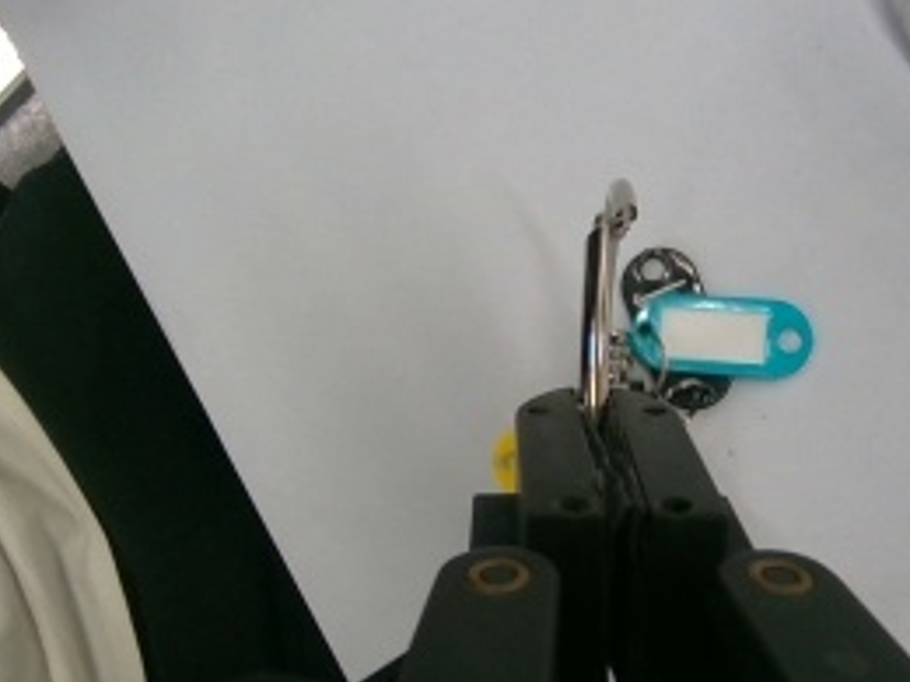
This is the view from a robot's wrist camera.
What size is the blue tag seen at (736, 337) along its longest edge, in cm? I'd say 4.8 centimetres.
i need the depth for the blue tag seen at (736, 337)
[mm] Roughly 209 millimetres.
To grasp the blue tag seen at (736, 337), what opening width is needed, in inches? It measures about 0.8 inches.
